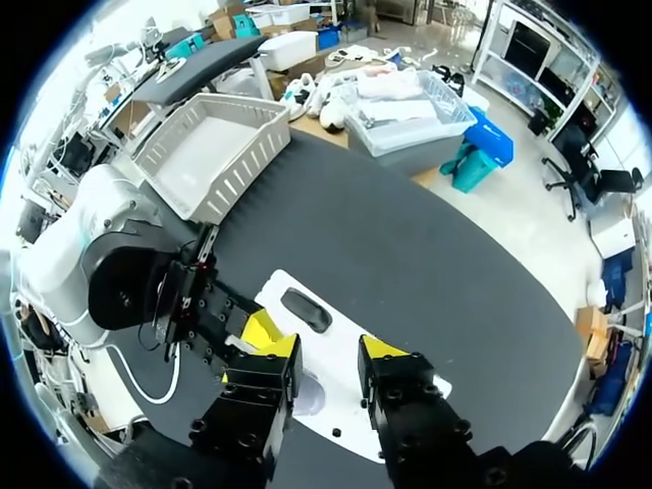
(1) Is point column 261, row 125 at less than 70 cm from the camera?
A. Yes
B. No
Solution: A
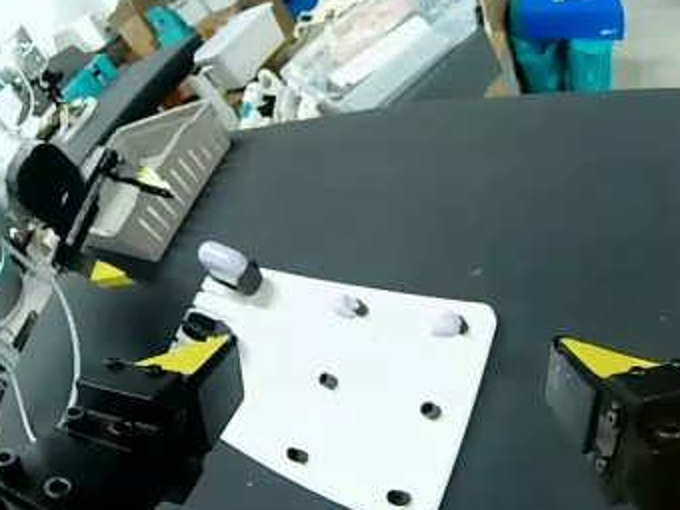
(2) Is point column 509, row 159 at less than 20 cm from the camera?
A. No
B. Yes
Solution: A
